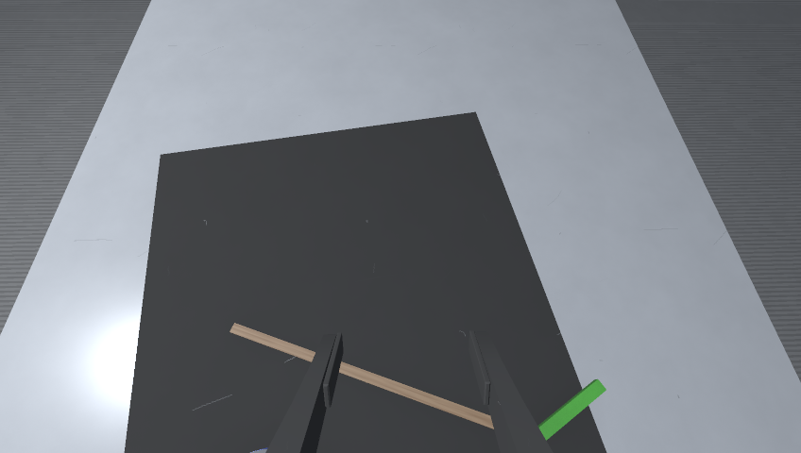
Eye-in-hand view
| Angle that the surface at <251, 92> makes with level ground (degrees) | 0 |
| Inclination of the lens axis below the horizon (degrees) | 63 |
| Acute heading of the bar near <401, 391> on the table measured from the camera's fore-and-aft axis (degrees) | 74 |
